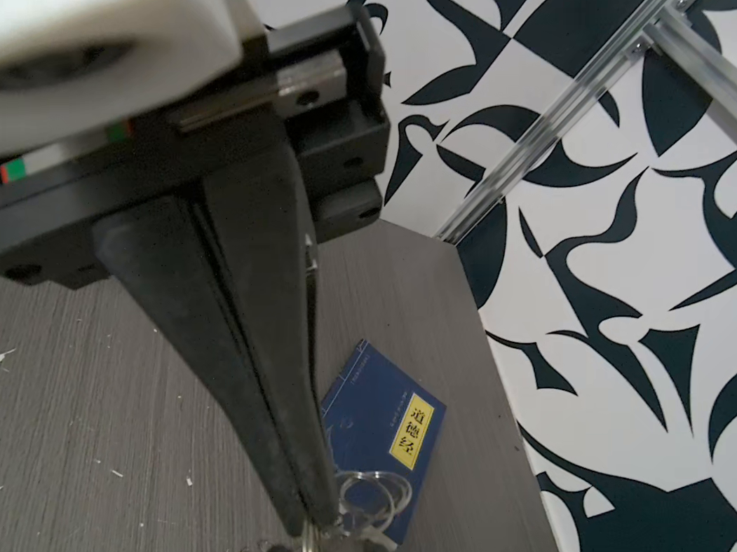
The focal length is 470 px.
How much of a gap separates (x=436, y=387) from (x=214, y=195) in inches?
21.86

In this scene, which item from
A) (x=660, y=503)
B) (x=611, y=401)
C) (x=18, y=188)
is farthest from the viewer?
(x=611, y=401)

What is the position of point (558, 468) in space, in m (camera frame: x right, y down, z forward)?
(0.251, 0.244, 0.642)

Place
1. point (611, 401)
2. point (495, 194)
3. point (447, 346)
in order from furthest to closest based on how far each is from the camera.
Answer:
point (495, 194), point (447, 346), point (611, 401)

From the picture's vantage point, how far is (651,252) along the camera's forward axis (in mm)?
613

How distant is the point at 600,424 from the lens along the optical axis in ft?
2.010

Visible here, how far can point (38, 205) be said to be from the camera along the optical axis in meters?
0.093

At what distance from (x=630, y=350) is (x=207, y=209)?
2.055 ft

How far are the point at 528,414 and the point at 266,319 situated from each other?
67.3cm

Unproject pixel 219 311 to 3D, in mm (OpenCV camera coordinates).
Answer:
(-32, 7, 99)

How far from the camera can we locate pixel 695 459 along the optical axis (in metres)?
0.523

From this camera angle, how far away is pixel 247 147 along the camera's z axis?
0.099 m

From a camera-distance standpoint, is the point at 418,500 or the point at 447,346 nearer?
the point at 418,500

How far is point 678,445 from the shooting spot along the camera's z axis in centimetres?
53.9

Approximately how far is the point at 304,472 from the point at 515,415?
0.631 m

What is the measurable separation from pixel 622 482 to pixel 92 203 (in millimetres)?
647

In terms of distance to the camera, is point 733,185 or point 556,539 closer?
point 733,185

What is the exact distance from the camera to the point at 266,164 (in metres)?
0.100

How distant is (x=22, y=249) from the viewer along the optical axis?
9.4 cm

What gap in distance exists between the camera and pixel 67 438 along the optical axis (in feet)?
1.143

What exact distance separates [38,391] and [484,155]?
2.277 feet

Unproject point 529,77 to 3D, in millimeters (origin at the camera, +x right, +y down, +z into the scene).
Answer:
(229, -268, 719)

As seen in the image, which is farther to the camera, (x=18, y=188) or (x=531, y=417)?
(x=531, y=417)
